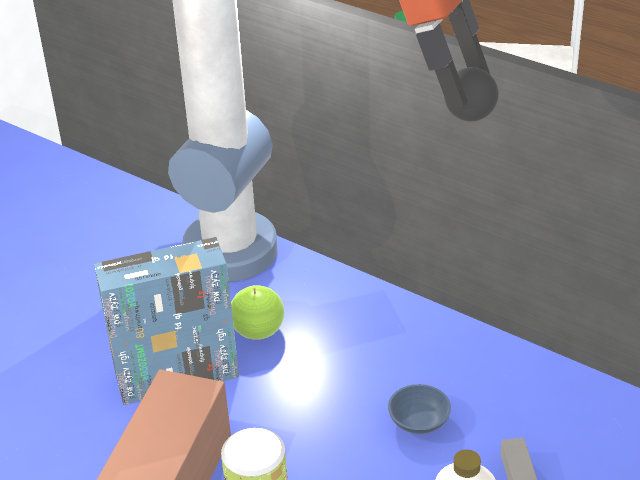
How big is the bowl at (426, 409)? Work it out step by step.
Real size ≈ 8.0 cm
Endpoints: (388, 409), (450, 409)
Size in pixels = 450 - 388 = 62 px
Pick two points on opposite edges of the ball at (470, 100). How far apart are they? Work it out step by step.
Real size ≈ 6.5 cm
Endpoints: (461, 119), (485, 71)
Size in pixels = √((485 - 461)² + (119 - 71)²) = 54 px
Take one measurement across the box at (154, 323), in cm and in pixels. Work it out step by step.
Real size ≈ 15.8 cm
Endpoints: (108, 333), (231, 307)
Size in pixels = √((231 - 108)² + (333 - 307)²) = 126 px
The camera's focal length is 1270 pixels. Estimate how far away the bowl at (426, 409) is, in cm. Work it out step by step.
Distance from the camera = focal length × real size / size in pixels = 1270 × 8.0 / 62 = 163.9 cm
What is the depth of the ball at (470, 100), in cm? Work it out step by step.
Distance from the camera = focal length × real size / size in pixels = 1270 × 6.5 / 54 = 152.9 cm
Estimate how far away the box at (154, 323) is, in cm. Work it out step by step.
Distance from the camera = focal length × real size / size in pixels = 1270 × 15.8 / 126 = 159.3 cm
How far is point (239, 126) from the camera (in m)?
1.744
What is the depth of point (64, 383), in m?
1.713
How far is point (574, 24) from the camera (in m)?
3.142
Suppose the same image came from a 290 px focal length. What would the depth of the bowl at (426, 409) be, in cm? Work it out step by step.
Distance from the camera = focal length × real size / size in pixels = 290 × 8.0 / 62 = 37.4 cm
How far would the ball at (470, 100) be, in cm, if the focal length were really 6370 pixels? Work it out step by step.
Distance from the camera = focal length × real size / size in pixels = 6370 × 6.5 / 54 = 766.8 cm
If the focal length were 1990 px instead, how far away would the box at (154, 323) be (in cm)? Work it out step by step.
Distance from the camera = focal length × real size / size in pixels = 1990 × 15.8 / 126 = 249.5 cm
